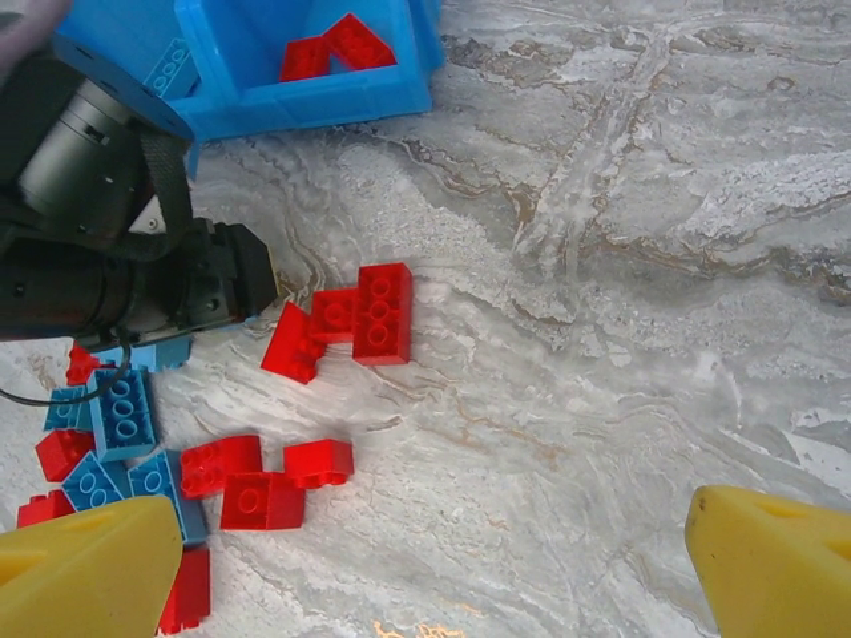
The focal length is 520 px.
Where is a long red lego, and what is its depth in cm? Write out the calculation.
Position in the image: (208, 464)
Opposite edges: (183, 477), (260, 453)
Span in the image = √((260 − 183)² + (477 − 453)²) = 81 px
True span ≈ 5.1 cm
Depth = focal length × true span / span in the image = 520 × 5.1 / 81 = 32.7 cm
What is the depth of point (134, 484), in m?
0.34
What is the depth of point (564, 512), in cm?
28.3
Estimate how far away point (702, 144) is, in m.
0.33
